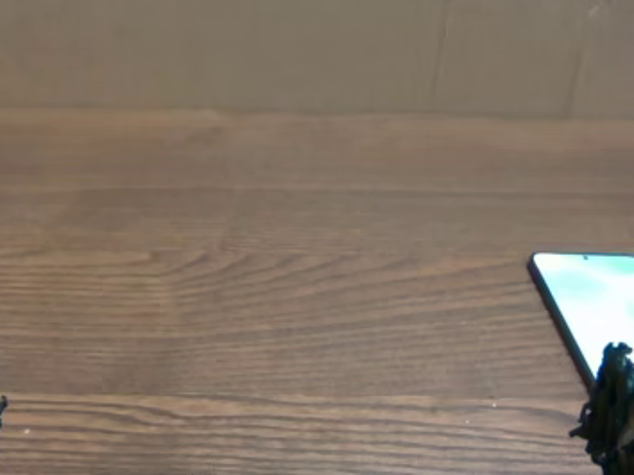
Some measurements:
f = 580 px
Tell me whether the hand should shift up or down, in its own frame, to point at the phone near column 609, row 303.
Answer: down
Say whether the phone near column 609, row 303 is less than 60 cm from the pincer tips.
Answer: yes
